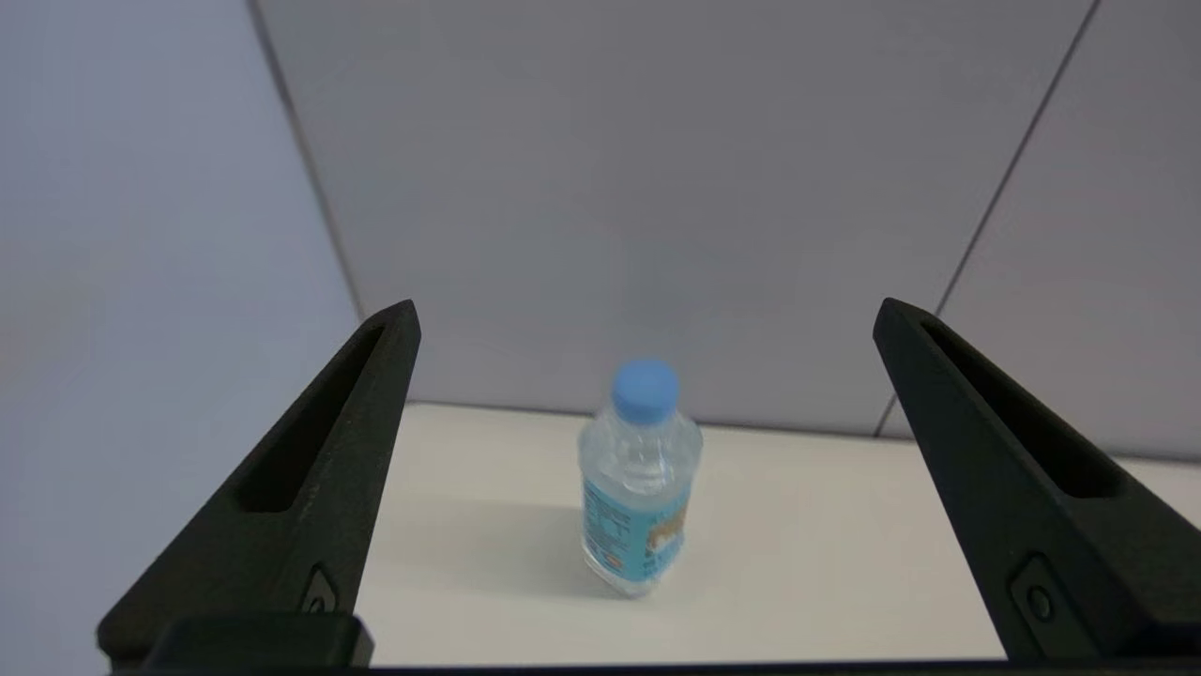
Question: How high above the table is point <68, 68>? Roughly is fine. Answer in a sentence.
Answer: Relative to the table, the height of point <68, 68> is 31 centimeters.

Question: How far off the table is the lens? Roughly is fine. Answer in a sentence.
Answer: The lens's height over the table is 39 centimeters.

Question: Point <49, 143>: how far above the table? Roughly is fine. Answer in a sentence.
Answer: Point <49, 143> is 29 centimeters above the table.

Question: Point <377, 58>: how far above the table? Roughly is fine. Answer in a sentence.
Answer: Point <377, 58> is 28 centimeters above the table.

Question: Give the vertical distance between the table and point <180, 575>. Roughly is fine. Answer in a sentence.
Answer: Measured up from the table, point <180, 575> is at 33 centimeters.

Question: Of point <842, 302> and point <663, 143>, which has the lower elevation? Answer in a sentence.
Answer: The one that's lower is point <842, 302>.

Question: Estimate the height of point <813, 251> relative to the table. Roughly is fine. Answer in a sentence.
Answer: Measured up from the table, point <813, 251> is at 17 centimeters.

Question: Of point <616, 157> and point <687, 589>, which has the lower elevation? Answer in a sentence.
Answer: Of point <616, 157> and point <687, 589>, point <687, 589> is lower.

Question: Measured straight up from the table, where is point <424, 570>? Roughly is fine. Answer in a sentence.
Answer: Measured up from the table, point <424, 570> is at 0 centimeters.

